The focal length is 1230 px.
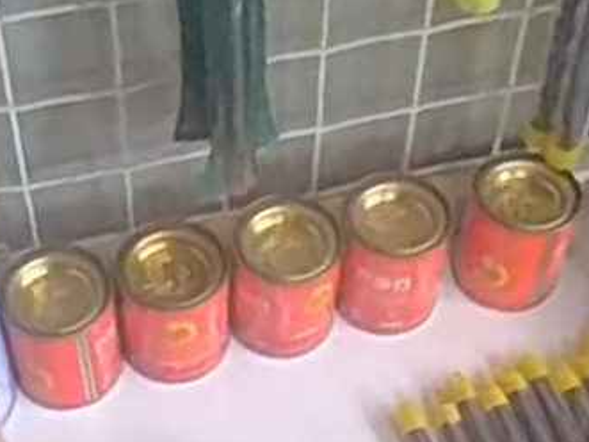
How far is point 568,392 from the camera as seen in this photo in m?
0.636

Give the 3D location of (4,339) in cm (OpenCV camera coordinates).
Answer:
(-14.1, 5.7, 58.7)

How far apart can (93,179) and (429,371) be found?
0.204m

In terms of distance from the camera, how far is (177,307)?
60.7 cm

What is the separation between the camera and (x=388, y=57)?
66.2cm

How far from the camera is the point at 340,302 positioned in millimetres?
664

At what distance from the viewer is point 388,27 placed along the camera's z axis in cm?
63.5

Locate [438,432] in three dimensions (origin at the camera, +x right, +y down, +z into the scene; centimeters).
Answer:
(7.1, 10.5, 61.6)

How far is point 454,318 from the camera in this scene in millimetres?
679

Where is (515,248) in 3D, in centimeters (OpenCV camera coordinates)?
(11.3, 1.5, 64.6)

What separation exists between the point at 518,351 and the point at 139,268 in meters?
0.209

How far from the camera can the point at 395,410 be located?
62.6cm

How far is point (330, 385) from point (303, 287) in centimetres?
5.5

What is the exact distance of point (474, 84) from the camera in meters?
0.683

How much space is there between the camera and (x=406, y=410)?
626 millimetres

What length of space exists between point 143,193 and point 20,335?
12.0 centimetres
